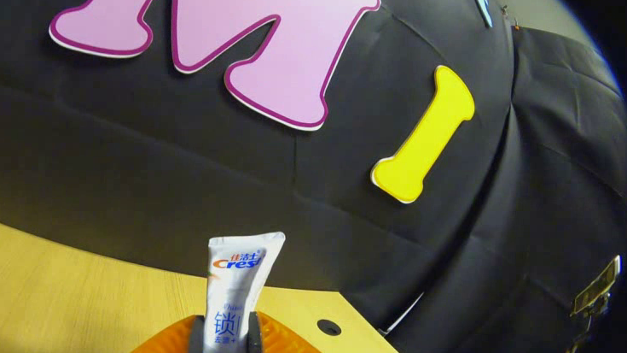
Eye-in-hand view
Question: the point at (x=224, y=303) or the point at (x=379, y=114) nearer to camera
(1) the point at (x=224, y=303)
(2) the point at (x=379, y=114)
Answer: 1

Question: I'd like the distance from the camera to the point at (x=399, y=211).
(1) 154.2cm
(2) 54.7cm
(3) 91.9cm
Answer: 2

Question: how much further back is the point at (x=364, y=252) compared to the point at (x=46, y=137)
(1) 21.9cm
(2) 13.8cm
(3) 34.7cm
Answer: 3

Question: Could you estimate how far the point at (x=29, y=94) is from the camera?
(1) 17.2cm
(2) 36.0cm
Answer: 1

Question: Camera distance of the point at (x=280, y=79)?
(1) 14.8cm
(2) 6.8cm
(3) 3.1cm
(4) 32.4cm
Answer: 4

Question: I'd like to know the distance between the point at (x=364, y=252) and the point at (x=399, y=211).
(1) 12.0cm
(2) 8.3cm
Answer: 1

